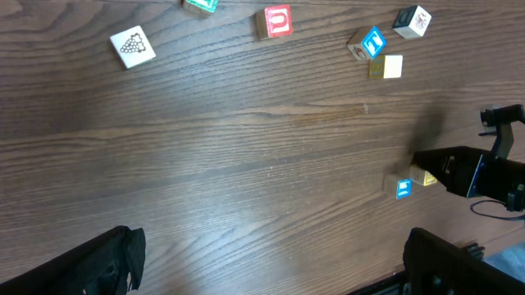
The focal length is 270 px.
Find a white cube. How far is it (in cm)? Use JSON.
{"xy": [413, 20], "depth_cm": 35.2}
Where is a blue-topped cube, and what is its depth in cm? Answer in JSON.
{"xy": [367, 43], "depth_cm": 33.6}
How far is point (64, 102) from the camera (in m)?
0.265
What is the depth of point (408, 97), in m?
0.427
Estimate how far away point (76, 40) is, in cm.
25.6
